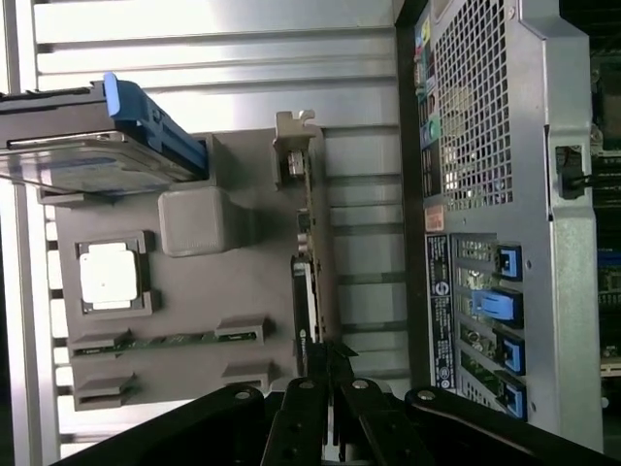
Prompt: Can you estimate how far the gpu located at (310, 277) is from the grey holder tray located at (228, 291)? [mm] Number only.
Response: 102

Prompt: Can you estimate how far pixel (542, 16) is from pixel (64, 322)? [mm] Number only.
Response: 370

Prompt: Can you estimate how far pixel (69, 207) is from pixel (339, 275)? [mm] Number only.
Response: 217

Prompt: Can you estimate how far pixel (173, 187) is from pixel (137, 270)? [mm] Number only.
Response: 72

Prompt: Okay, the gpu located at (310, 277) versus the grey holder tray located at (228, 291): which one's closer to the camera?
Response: gpu

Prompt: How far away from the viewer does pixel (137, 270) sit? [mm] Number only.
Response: 289

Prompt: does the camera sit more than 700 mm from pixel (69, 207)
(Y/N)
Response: N

